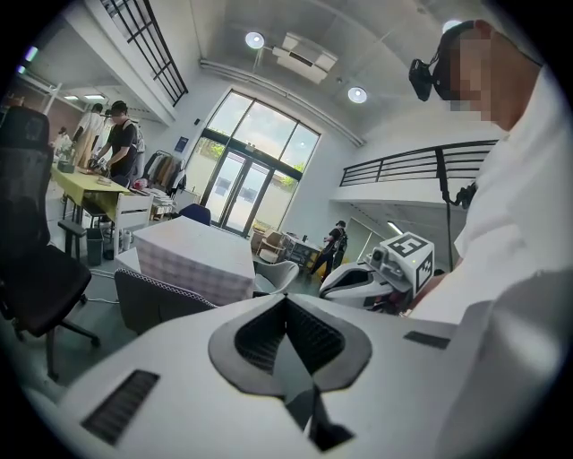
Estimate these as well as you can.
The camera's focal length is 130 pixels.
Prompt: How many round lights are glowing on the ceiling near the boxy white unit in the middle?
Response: There are two round lights near it, one on either side.

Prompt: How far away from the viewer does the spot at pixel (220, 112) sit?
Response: 10.9 ft.

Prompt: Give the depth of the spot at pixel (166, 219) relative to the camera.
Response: 8.5 ft.

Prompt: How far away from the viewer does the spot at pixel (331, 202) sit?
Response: 15.2 ft.

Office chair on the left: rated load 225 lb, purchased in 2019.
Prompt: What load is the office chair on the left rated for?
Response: The office chair on the left is rated for 225 lb.

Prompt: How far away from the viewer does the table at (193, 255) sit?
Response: 2.0 ft.

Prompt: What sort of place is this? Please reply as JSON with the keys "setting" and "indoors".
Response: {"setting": "workshop or studio with a high ceiling", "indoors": true}

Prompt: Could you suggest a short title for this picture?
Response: A Busy Studio Seen From a Gripper

